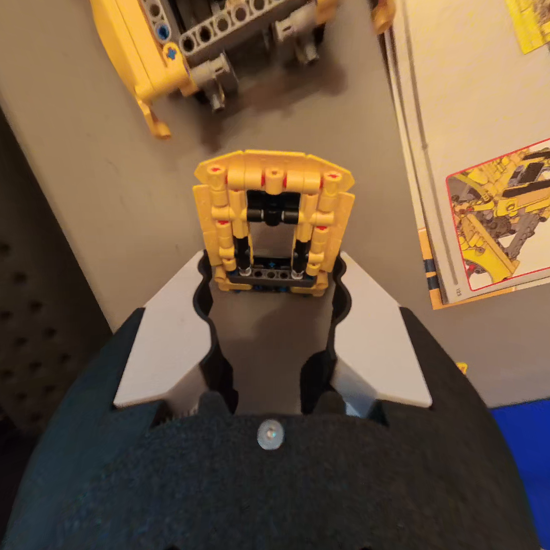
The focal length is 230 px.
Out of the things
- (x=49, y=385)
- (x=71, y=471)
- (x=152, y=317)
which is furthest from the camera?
(x=49, y=385)

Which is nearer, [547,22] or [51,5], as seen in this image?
[547,22]

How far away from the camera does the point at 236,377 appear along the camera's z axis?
0.625 ft

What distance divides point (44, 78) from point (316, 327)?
9.46 inches

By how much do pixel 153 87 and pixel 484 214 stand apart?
18.8 centimetres

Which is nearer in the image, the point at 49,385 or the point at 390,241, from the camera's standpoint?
the point at 390,241

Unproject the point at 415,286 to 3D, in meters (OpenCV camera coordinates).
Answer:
(0.095, 0.008, 0.156)

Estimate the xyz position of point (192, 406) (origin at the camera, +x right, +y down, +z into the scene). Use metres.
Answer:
(-0.025, 0.039, 0.069)

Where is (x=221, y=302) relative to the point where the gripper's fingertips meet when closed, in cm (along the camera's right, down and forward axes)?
(-4.0, 3.6, 2.2)

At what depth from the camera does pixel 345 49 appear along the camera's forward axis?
0.125 metres

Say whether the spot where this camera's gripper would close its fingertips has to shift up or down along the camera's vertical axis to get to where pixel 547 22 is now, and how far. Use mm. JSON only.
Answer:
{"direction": "up", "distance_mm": 106}

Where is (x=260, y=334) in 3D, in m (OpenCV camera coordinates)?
(-0.011, 0.046, 0.178)

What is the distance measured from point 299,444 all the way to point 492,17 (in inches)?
7.89

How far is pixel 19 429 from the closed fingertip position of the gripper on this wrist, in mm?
256

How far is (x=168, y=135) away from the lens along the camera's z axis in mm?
120

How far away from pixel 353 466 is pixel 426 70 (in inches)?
6.96

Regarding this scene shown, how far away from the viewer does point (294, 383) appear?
0.612ft

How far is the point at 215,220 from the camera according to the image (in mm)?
107

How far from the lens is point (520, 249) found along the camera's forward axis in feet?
0.467

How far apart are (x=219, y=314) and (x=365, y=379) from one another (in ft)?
0.433

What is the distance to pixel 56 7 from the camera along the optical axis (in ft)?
0.439

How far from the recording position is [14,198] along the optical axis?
0.153 metres

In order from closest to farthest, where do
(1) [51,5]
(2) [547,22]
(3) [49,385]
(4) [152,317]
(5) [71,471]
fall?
(5) [71,471], (4) [152,317], (2) [547,22], (1) [51,5], (3) [49,385]

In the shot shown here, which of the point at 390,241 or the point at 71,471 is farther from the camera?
the point at 390,241

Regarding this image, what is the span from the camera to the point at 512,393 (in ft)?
0.554

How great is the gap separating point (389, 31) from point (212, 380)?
0.603ft

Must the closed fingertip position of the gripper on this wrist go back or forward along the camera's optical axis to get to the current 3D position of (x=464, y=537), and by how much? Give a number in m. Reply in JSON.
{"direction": "back", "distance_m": 0.115}
